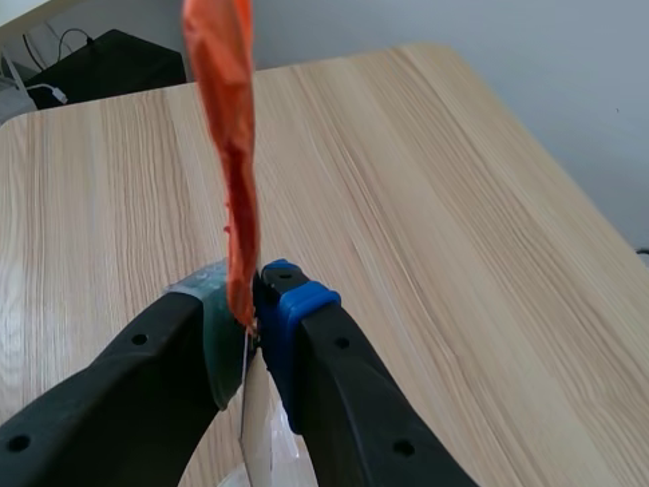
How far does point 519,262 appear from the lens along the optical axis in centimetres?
49.7

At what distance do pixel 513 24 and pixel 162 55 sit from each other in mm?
862

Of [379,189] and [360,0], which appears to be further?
[360,0]

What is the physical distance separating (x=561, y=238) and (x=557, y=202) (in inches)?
1.96

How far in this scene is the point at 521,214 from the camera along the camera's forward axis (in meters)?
0.537

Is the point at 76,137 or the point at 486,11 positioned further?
the point at 486,11

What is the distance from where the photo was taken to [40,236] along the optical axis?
506 mm

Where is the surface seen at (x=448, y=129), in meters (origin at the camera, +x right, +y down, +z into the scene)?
(0.145, -0.133, 0.623)

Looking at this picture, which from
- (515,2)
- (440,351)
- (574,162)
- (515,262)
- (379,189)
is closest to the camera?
(440,351)

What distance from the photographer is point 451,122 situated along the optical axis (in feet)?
2.073

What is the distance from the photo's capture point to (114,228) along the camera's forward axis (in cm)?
51.5

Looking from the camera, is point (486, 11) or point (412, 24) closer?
point (486, 11)

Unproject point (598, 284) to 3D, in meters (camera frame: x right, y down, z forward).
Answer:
(0.251, 0.038, 0.483)

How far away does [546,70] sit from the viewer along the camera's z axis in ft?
3.064

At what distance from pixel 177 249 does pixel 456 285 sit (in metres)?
0.265

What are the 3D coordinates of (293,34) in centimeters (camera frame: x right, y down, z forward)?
(-8.0, -53.9, 136.8)

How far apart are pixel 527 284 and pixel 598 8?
56.9 cm

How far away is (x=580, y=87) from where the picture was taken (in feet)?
2.976

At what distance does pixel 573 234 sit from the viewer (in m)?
0.521

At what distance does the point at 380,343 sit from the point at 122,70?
3.774 ft

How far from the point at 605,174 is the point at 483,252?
58.8 cm

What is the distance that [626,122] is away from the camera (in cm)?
88.3

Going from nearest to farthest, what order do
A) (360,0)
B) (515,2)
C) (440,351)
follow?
(440,351)
(515,2)
(360,0)
